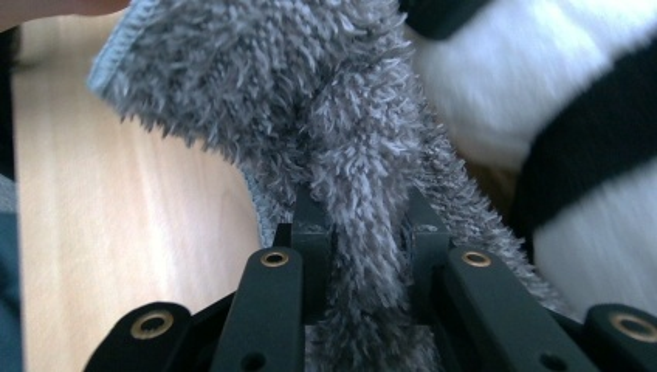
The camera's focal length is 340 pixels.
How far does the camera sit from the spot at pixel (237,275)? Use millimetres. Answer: 171 millimetres
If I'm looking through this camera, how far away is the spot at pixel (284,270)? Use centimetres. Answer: 6.7 centimetres
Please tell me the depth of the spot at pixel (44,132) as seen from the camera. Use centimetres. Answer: 22.2 centimetres
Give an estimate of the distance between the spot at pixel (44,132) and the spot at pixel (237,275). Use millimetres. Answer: 172 millimetres
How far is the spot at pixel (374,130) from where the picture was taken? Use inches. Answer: 3.3 inches
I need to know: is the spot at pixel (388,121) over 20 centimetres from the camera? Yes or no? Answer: no
